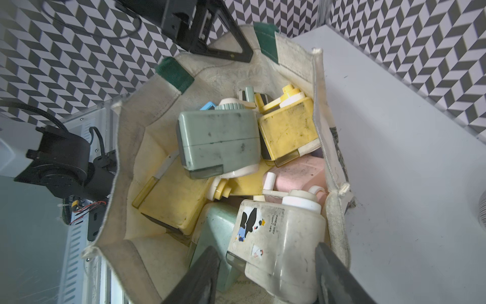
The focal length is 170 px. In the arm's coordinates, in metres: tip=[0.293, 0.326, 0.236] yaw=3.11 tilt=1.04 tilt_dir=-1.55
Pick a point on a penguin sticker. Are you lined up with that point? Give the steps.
Penguin sticker: pixel (248, 223)
Where the gripper would land if it went straight down: (258, 258)
Gap right in the image ~ -0.008 m
Gap up in the image ~ 0.026 m
Image right, in the arm's axes = (cos(yaw), sin(yaw)) = (cos(3.11), sin(3.11)) = (-1.000, 0.032)
Image up, in the arm's axes = (-sin(yaw), cos(yaw)) = (-0.032, -1.000)
Move = gap right * image right + gap up * image up = -0.008 * (-1.000, 0.032) + 0.026 * (-0.032, -1.000) = (0.007, -0.026) m
Target = tip + move = (0.293, 0.326) + (0.007, -0.026) = (0.300, 0.300) m
Length of the move = sqrt(0.007**2 + (-0.026)**2) = 0.027 m
Lined up (within 0.02 m)? 0.027 >= 0.02, so no
